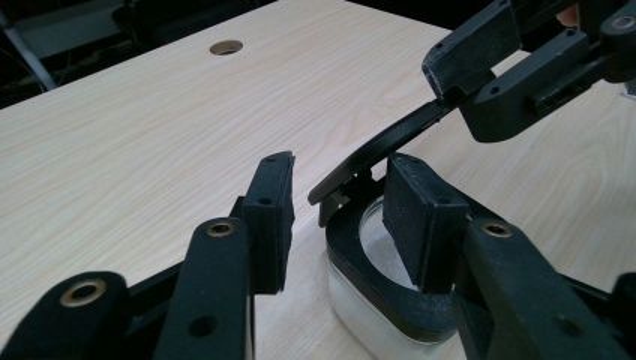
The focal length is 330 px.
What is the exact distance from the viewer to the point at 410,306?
0.13 m

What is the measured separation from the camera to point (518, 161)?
0.980 ft

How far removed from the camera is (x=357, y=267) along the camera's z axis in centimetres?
14.3

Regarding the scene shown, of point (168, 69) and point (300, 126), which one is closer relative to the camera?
point (300, 126)

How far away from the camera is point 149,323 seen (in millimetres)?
61

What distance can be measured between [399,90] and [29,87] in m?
1.72

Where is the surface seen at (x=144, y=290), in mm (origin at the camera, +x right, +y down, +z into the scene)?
(-35, 22, 66)

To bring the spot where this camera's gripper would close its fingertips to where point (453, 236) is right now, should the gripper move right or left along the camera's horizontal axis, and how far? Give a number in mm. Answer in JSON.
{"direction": "right", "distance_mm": 24}

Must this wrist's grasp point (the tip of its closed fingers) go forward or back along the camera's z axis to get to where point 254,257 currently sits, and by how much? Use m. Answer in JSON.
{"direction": "back", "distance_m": 0.033}

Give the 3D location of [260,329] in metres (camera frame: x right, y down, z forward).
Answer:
(-0.037, 0.095, 0.207)

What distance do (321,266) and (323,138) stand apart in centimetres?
14.1

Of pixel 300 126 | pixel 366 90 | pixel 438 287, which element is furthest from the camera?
pixel 366 90

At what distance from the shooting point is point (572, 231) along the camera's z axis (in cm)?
24.7

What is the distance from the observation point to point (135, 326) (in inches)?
2.36

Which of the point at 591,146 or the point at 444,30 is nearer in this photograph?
the point at 591,146

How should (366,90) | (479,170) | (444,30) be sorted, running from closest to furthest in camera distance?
(479,170) → (366,90) → (444,30)

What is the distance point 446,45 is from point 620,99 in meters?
0.35

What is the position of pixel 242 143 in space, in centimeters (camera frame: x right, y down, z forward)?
(-7.7, -3.7, 33.1)

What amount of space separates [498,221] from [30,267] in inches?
12.31

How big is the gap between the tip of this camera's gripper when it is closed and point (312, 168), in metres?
0.19

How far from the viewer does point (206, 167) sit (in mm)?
309

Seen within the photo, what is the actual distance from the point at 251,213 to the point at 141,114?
0.36 meters

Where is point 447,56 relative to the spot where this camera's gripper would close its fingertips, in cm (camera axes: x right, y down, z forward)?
(4.7, -5.6, 3.0)

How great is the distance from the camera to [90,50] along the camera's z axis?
5.028 ft

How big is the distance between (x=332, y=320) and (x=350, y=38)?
40.8cm

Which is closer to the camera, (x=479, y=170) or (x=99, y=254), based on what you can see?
(x=99, y=254)

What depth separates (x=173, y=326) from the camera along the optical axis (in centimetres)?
4.8
